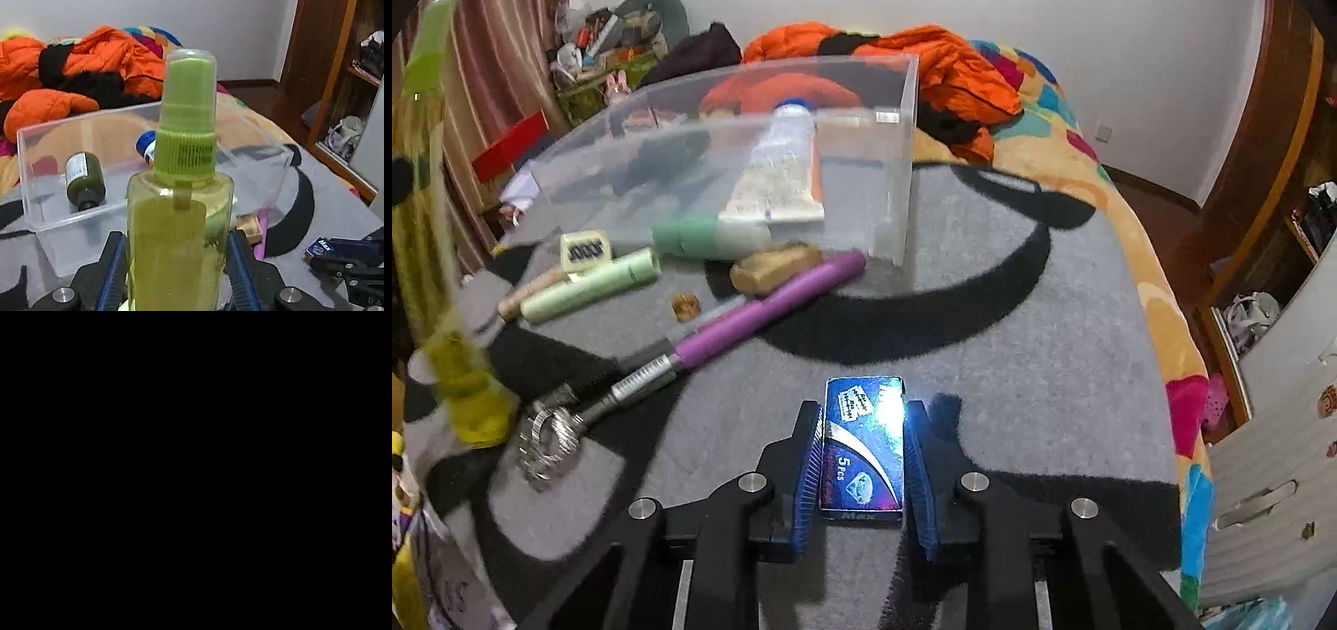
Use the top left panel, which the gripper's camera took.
Operator: Tell me how far into the scene the spot at (214, 43) sits, measured from the camera. Tell me briefly.
Robot: Looks like 86.5 in.
Operator: Judging from the image, how far is the yellow-green spray bottle at (178, 263) from the dark green bottle at (84, 183)? Tell me briefly.
Robot: 8.2 in
Operator: What is the depth value of the dark green bottle at (84, 183)? Tell me briefly.
Robot: 11.1 in from the camera.
